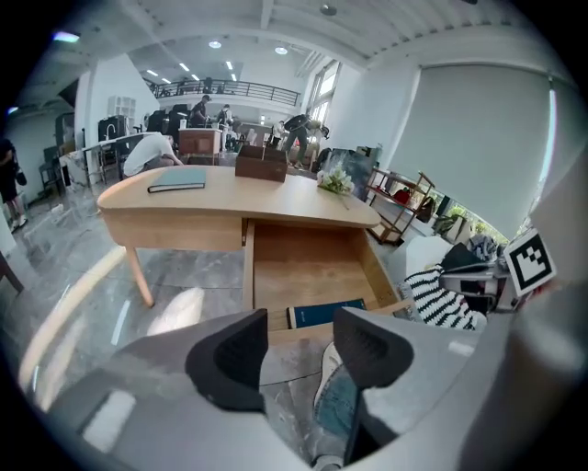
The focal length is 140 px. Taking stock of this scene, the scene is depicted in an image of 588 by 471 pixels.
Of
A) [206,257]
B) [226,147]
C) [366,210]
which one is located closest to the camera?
[366,210]

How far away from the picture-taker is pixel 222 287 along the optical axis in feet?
1.85

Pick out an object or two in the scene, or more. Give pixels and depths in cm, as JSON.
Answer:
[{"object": "drawer", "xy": [308, 268], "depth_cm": 33.9}, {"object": "brown box", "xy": [262, 166], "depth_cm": 46.1}]

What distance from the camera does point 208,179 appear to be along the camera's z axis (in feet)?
1.21

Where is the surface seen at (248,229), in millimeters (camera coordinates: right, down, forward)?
(-103, -21, 283)

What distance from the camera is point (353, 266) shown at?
38.3 centimetres

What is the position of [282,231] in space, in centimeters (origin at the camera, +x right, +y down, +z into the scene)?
(-4.3, -2.3, 39.7)

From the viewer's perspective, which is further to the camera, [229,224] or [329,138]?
[329,138]

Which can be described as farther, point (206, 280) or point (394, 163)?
point (394, 163)

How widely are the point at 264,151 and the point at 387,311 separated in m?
0.64

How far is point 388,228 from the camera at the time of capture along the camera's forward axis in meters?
1.22

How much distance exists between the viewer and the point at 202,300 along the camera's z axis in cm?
48.6

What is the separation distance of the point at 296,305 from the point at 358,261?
241 millimetres

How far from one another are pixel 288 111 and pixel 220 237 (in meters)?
6.33

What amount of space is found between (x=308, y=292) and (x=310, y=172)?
2.74 meters

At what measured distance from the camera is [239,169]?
44.8 cm

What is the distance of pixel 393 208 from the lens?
1449mm

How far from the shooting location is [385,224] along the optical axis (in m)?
1.44
